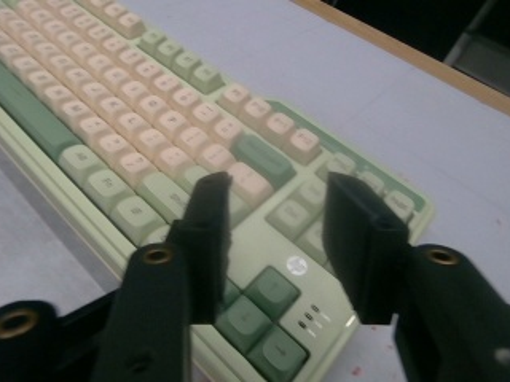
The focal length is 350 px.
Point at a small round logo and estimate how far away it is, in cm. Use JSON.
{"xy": [298, 266], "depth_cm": 16.8}
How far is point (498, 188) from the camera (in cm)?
27.5
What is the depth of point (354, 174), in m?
0.202
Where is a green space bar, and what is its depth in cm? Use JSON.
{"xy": [50, 132], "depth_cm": 19.0}
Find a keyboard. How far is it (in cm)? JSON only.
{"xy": [117, 116], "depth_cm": 20.7}
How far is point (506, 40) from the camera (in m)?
1.315
